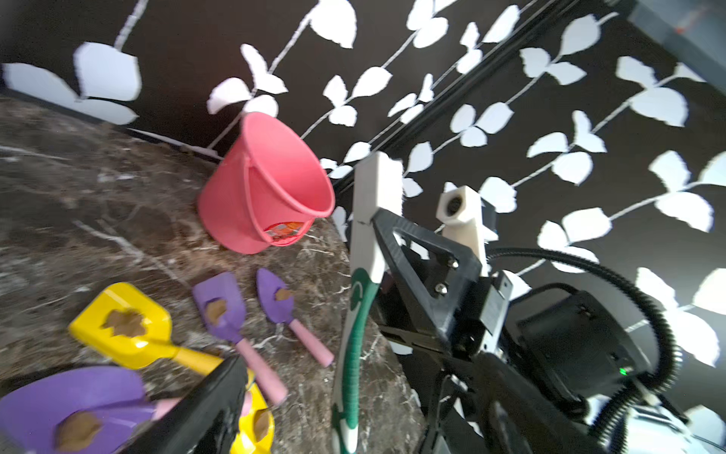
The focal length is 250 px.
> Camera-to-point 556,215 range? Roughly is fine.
about 67cm
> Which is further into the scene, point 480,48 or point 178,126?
point 480,48
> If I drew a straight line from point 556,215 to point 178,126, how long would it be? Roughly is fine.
about 90cm
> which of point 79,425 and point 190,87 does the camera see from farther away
point 190,87
